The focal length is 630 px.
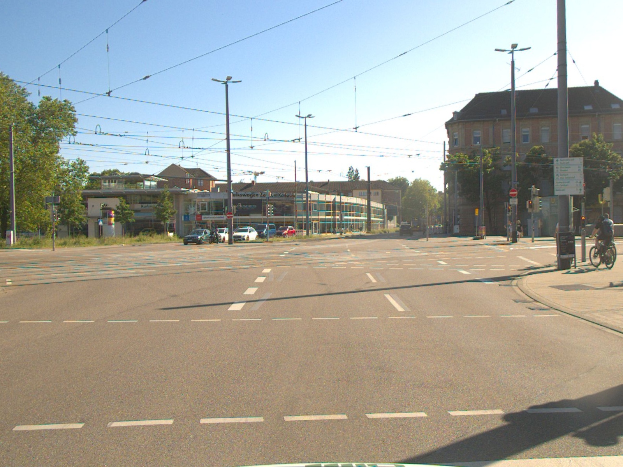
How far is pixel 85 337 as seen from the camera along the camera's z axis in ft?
29.9

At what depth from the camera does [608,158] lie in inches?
3075

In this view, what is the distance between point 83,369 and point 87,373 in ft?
0.65

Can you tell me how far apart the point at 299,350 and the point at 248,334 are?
1512mm

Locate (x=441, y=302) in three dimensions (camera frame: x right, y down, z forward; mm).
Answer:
(2782, 1415, 13392)

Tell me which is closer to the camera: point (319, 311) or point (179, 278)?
point (319, 311)

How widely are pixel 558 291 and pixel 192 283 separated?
960 cm

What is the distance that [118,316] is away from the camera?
11.3 m

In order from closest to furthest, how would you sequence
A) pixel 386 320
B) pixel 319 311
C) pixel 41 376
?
1. pixel 41 376
2. pixel 386 320
3. pixel 319 311

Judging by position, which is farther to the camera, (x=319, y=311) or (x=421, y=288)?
(x=421, y=288)

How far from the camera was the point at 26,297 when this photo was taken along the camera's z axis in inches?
563

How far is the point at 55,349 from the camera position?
814 cm

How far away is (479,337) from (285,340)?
2831 mm

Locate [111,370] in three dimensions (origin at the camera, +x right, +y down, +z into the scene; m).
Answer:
(-2.18, 1.42, 6.90)

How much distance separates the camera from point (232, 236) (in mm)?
55000

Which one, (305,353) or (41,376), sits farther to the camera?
(305,353)

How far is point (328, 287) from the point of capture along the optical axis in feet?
53.6

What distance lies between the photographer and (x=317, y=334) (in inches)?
367

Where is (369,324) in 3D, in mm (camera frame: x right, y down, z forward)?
(952, 1422, 10281)

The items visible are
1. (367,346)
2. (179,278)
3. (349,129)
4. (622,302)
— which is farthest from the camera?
(349,129)

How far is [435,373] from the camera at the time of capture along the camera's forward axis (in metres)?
6.81

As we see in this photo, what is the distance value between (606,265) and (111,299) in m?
16.7

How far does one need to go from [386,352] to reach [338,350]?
0.62 m
